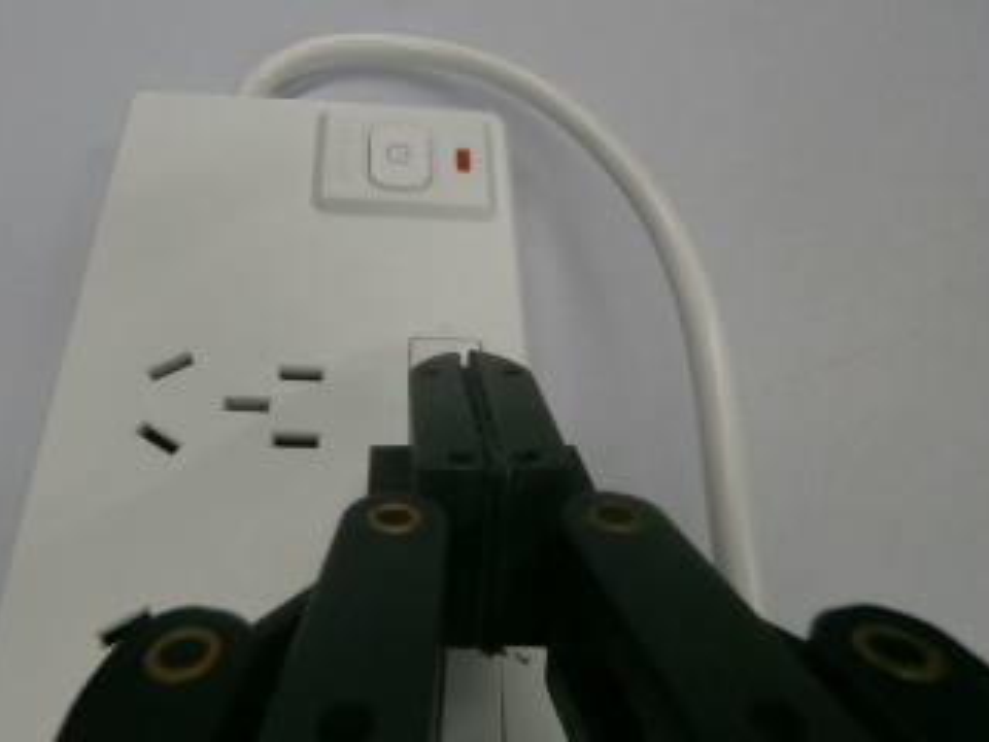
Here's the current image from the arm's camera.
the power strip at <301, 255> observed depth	0.133 meters
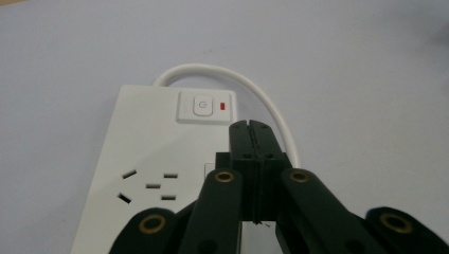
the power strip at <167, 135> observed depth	0.148 meters
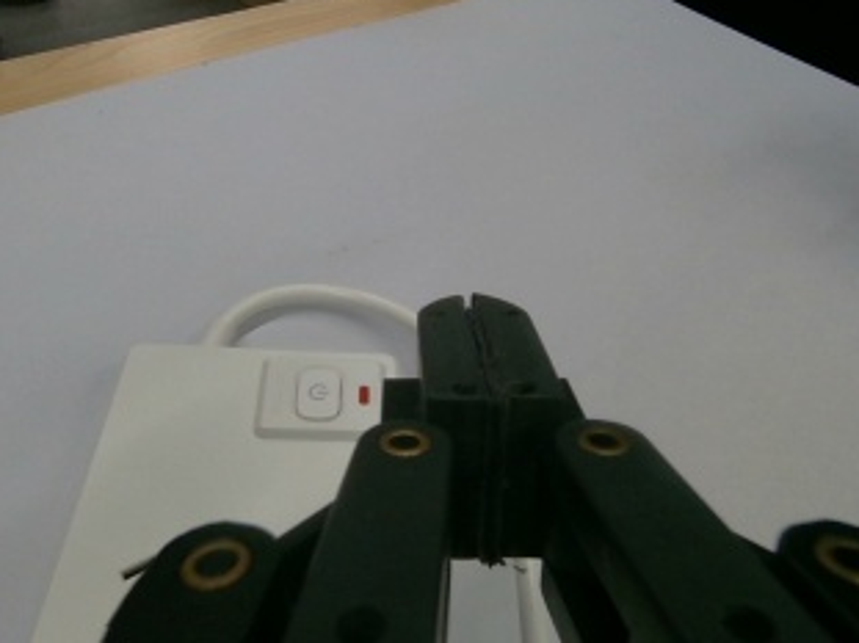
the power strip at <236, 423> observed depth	0.175 meters
